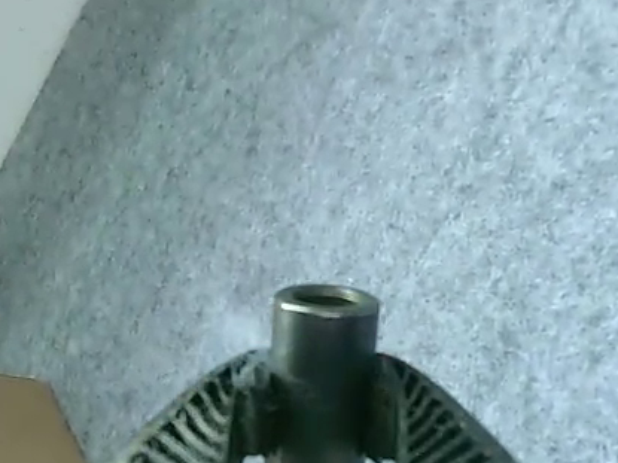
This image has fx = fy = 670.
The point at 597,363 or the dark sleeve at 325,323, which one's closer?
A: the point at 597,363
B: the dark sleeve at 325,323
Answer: B: the dark sleeve at 325,323
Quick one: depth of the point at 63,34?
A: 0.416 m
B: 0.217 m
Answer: A: 0.416 m
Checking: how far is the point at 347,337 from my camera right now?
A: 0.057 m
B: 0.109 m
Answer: B: 0.109 m
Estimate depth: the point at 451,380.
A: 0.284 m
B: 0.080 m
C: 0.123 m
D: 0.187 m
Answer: D: 0.187 m
